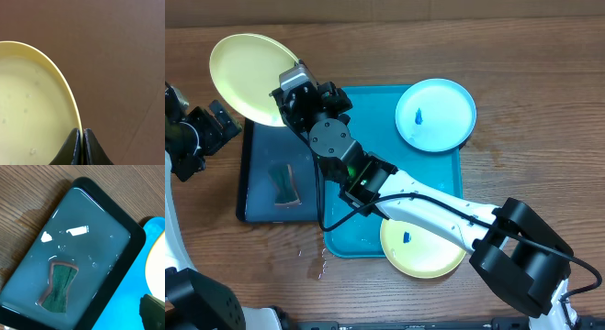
> Operator check: the sponge at pixel 58,285 left or right of TCP?
left
> how far forward along the approach axis is the sponge at pixel 58,285 relative to the finger tips
0.139 meters
